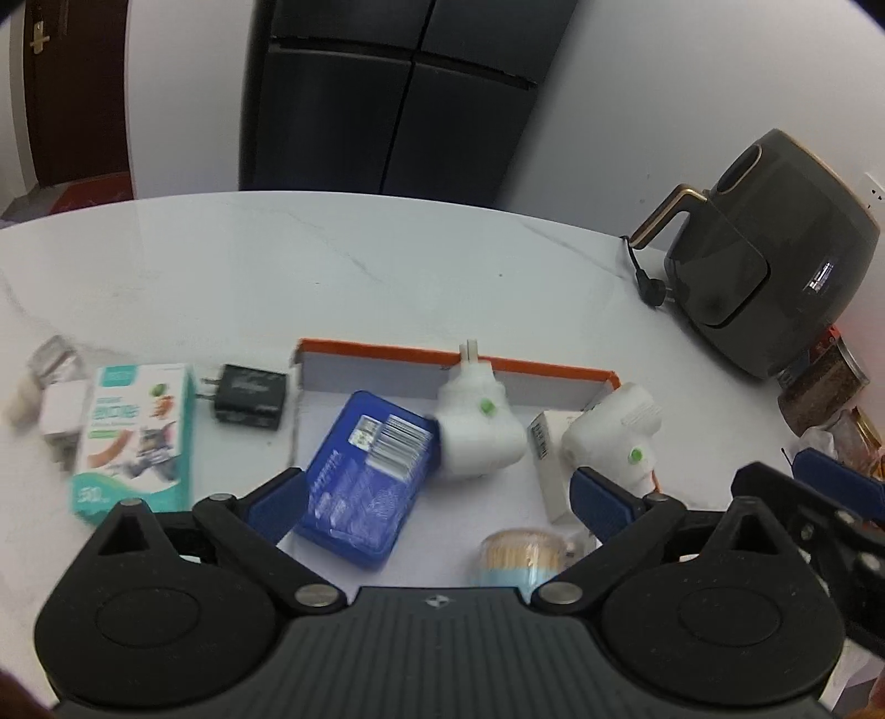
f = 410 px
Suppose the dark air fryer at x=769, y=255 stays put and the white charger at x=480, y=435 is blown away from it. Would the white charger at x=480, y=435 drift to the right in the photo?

No.

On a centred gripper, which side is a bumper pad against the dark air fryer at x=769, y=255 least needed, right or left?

Left.

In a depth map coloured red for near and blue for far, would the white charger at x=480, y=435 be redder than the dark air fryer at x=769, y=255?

Yes.

